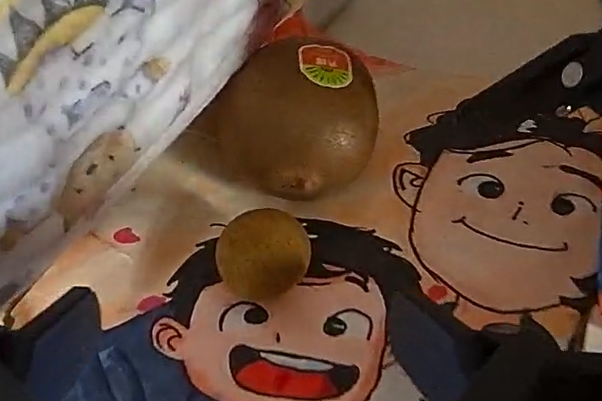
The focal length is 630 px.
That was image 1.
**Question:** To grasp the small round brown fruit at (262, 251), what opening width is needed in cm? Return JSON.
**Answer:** {"answer_cm": 2.9}

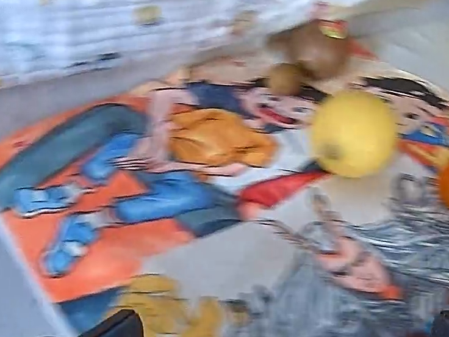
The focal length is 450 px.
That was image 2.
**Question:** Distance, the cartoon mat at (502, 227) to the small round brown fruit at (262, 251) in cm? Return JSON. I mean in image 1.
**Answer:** {"answer_cm": 8.5}

